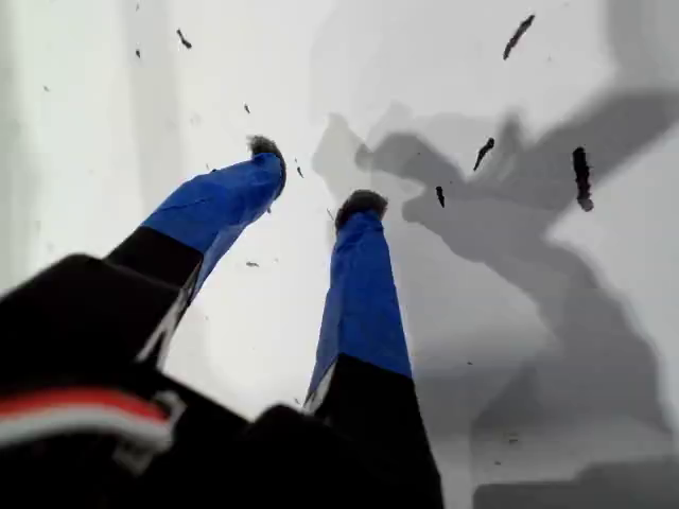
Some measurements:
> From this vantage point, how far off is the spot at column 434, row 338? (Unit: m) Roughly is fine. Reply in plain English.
Measured from the camera, the spot at column 434, row 338 is 0.18 m away.
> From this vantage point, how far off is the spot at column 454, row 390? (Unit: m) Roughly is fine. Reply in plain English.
The spot at column 454, row 390 appears at a camera distance of 0.18 m.
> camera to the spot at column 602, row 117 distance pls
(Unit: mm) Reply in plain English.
The z-distance from the camera to the spot at column 602, row 117 is 131 mm.
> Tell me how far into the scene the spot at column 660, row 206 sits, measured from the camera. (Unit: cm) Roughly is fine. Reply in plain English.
The spot at column 660, row 206 appears at a camera distance of 13 cm.
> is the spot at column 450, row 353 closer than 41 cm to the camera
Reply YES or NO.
YES
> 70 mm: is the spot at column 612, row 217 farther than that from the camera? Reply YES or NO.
YES
